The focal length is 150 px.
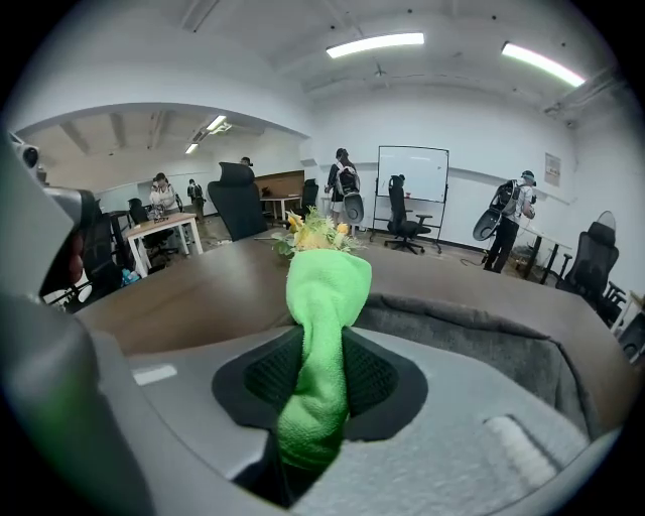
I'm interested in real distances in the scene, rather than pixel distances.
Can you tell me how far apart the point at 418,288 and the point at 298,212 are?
3501 mm

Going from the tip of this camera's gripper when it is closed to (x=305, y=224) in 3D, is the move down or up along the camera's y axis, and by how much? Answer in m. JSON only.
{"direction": "up", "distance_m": 0.117}

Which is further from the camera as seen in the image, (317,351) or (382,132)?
(382,132)

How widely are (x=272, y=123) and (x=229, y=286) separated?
297.8cm

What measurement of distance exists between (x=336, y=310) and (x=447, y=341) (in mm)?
114

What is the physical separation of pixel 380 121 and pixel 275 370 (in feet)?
11.64

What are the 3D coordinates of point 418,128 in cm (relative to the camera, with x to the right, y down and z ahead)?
(169.9, -221.3, 201.1)

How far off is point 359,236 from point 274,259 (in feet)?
8.97

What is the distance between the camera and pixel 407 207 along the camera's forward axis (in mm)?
2582

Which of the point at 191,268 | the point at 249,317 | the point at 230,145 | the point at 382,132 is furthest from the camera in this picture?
the point at 230,145

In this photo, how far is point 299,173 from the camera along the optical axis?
361.9 centimetres

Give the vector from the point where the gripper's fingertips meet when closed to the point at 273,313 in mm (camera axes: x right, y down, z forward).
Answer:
(-63, 34, 92)

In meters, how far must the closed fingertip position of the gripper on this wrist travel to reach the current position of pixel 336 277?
0.04

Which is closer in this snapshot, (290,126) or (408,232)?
(408,232)

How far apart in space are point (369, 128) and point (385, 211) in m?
1.69

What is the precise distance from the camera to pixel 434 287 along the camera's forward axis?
0.24 meters

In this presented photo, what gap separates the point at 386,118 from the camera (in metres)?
2.20

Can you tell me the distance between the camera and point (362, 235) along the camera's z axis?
300.9 cm

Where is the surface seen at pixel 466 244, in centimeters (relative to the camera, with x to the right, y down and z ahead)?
(273.5, -14.8, 229.8)

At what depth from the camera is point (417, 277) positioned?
10.84 inches

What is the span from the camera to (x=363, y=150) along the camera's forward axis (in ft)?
8.74

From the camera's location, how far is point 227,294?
9.06 inches

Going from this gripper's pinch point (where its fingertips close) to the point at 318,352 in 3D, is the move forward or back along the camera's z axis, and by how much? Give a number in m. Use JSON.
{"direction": "back", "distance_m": 0.023}

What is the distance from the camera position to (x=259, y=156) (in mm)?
3976

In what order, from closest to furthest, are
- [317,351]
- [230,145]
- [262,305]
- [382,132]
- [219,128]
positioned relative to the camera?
[317,351] → [262,305] → [382,132] → [219,128] → [230,145]

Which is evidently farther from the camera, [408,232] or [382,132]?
[382,132]

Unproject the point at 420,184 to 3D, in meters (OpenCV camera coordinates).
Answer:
(1.640, -1.136, 2.203)
